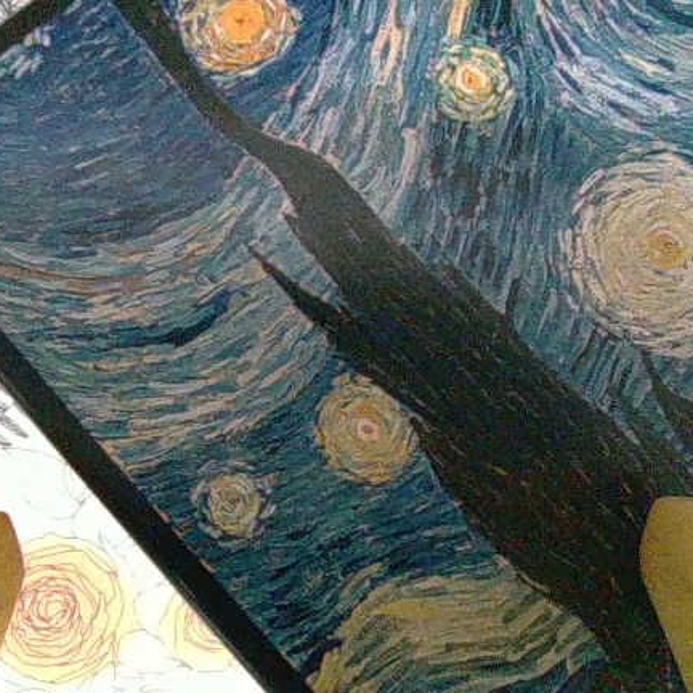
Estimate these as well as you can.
### gripper has to go right for the rounded painted tin box located at (441,244)?
A: Yes
B: No
A

### How far does the TCP still need to travel forward to reach the level of the rounded painted tin box located at (441,244)?
A: 23 mm
B: 15 mm
C: 54 mm
D: 35 mm
D

